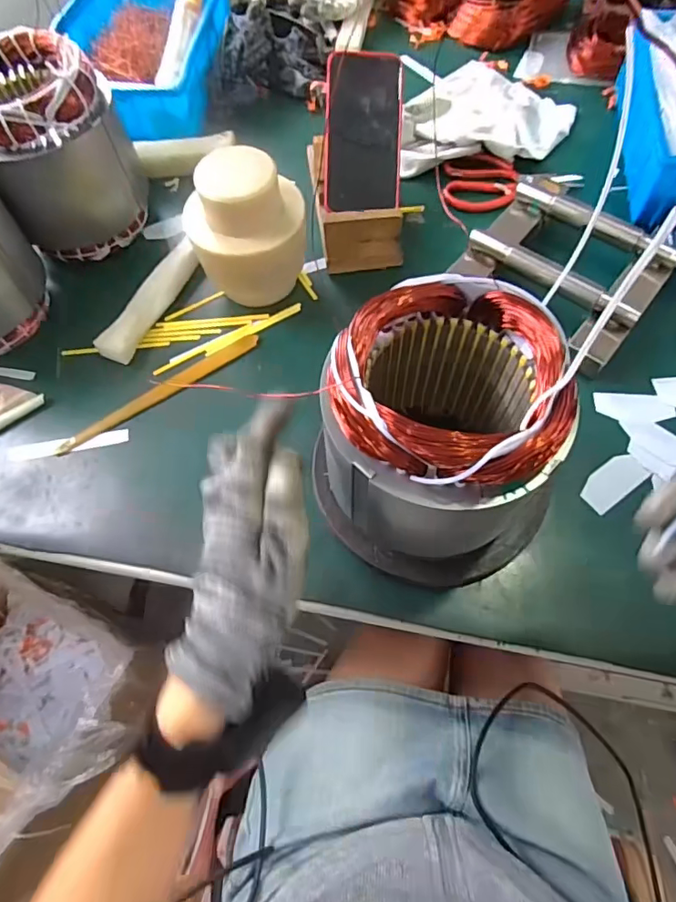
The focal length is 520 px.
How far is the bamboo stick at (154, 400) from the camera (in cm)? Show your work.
Opposite edges: (55, 452), (258, 338)
True size across the line of sight ~ 22.5 cm
Size in the image = sqrt((258 - 55)**2 + (452 - 338)**2) = 233 px
Distance = focal length * true size / size in the image = 520 * 22.5 / 233 = 50.2 cm
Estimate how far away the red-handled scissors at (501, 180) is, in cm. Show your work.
Opposite edges: (443, 205), (558, 177)
True size across the line of sight ~ 13.8 cm
Size in the image = sqrt((558 - 443)**2 + (205 - 177)**2) = 118 px
Distance = focal length * true size / size in the image = 520 * 13.8 / 118 = 60.8 cm
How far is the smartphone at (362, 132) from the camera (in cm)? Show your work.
Opposite edges: (365, 52), (359, 212)
True size across the line of sight ~ 17.0 cm
Size in the image = sqrt((365 - 359)**2 + (212 - 52)**2) = 160 px
Distance = focal length * true size / size in the image = 520 * 17.0 / 160 = 55.2 cm
